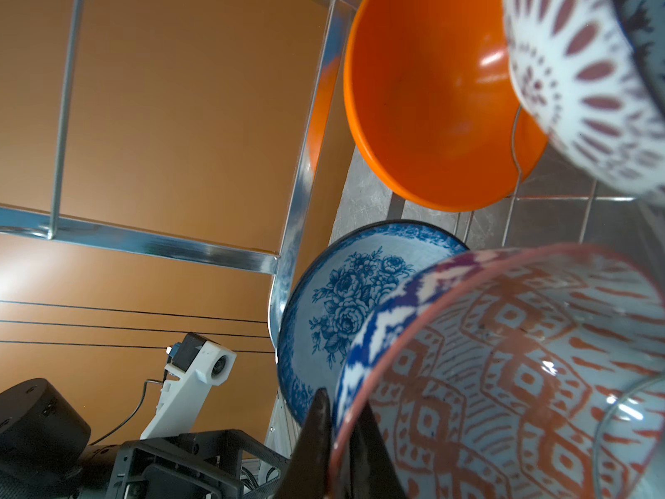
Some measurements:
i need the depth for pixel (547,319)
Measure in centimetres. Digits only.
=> 10.8
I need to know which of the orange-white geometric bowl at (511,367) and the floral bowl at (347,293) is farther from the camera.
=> floral bowl
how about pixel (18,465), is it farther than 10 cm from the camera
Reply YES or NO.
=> YES
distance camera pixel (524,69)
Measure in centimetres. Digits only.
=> 6.1
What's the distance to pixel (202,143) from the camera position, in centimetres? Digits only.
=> 48.5
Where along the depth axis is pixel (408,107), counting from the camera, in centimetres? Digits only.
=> 15.0
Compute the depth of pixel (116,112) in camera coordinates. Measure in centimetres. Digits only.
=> 44.0
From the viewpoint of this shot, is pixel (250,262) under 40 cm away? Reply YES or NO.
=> YES
